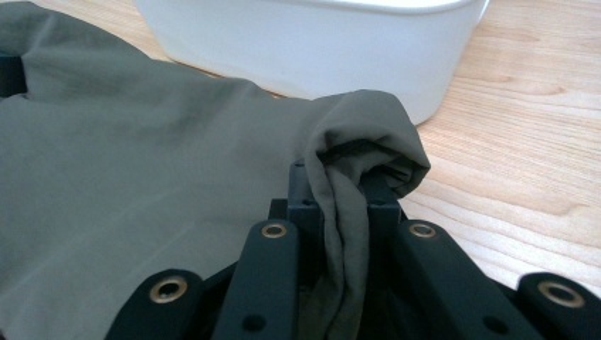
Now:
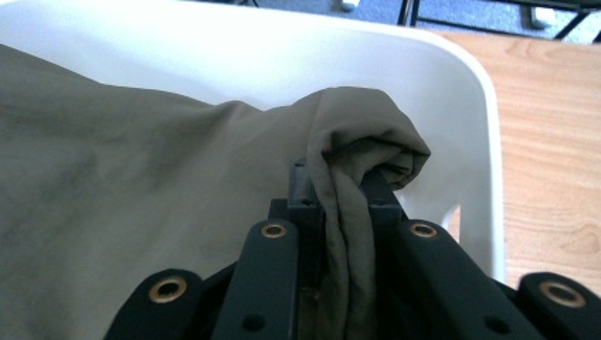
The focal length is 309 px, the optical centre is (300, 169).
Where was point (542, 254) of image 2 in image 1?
[565, 46]
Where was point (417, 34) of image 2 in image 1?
out of view
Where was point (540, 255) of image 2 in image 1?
[564, 47]
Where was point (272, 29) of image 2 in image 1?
out of view
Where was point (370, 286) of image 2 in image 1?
on the gripper
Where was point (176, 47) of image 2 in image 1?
out of view
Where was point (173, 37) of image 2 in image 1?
out of view
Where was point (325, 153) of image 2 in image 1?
on the gripper
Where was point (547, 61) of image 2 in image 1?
out of view
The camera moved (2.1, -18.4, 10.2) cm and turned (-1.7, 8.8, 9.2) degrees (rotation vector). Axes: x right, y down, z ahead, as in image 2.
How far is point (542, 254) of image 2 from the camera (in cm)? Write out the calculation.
In image 1: (565, 46)
Lens distortion: small
With the camera's turn undone = (565, 46) rotated by (1.7, -8.8, -9.2) degrees = (474, 15)
Parallax in y = 15 - 254 = -239 px
Pixels from centre = 15 - 169 = -154 px
Depth = (focal length * move down - pixels from centre * move ahead) / parallax = (309 * (-18.4) - (-154) * 10.2) / (-239) = (-5685.6 - (-1570.8)) / (-239) = -4114.8 / (-239) = 17.2 cm
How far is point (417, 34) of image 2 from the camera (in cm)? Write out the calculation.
In image 1: out of view, so can't triangulate
Depth ~ 11.4 cm
